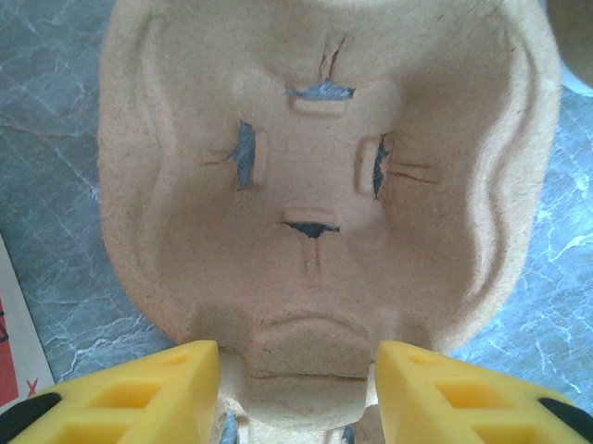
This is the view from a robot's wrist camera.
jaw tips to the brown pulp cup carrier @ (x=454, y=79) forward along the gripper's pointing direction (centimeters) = 3.3
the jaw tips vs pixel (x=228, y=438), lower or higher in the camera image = higher
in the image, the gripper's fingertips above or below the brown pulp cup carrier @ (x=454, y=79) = below
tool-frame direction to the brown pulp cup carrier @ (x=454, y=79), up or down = up
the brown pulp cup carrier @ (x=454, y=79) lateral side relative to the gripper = right
